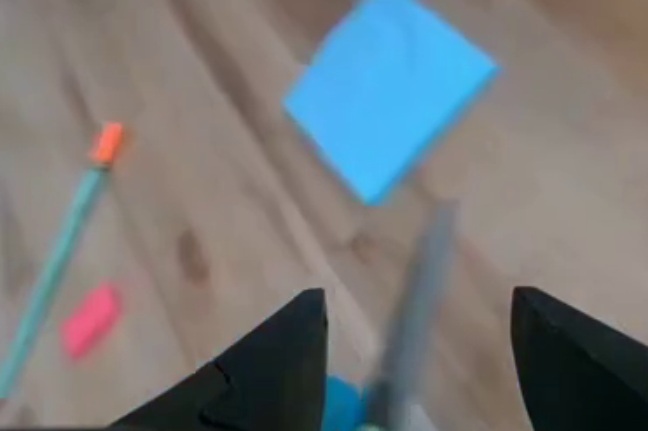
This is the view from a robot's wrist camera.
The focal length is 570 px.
How much jaw opening does the blue notepad require?
Options: 13 centimeters | 8 centimeters
=> 8 centimeters
Let me know the depth of the blue notepad.
Options: 82 centimeters | 44 centimeters | 24 centimeters
=> 24 centimeters
